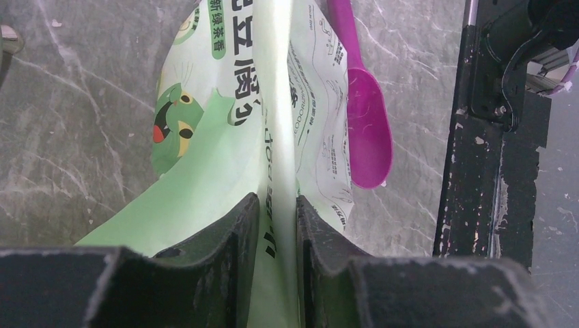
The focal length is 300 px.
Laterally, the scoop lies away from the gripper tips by 3 in right.
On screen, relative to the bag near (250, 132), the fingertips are lower.
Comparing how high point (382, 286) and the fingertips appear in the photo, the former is lower.
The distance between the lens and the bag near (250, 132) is 7 in.
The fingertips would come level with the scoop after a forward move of 6 in.
